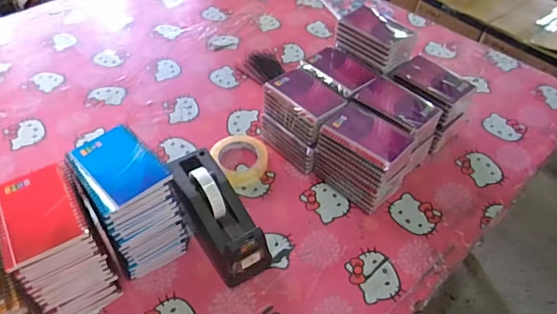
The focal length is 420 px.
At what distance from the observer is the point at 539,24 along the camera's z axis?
180.4 cm

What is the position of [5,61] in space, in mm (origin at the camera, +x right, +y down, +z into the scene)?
(-643, -224, 1001)

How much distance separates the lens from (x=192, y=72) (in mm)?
984

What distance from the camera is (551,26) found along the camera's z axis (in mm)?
1741

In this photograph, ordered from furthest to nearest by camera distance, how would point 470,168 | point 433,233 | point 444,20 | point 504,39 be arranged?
1. point 444,20
2. point 504,39
3. point 470,168
4. point 433,233

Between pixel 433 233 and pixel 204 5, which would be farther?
pixel 204 5

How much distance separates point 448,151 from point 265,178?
0.360 metres

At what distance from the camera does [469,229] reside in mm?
704

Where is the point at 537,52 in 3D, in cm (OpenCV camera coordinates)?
(99.3, -40.2, 162.8)

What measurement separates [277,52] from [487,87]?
49.5 centimetres

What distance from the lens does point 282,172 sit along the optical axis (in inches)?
30.74

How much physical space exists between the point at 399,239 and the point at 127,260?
42.3cm

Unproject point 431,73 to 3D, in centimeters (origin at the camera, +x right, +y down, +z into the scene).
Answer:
(28.6, -15.6, 79.3)

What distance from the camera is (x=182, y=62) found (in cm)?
101.3

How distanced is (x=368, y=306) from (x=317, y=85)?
15.19 inches

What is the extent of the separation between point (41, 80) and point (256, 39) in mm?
508

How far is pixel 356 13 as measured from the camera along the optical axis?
837 millimetres

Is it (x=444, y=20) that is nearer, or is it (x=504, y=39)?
(x=504, y=39)

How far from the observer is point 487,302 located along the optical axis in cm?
149.9

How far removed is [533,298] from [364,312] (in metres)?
1.279

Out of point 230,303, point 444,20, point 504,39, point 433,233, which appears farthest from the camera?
point 444,20

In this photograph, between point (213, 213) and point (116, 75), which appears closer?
point (213, 213)

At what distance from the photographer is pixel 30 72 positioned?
972 millimetres
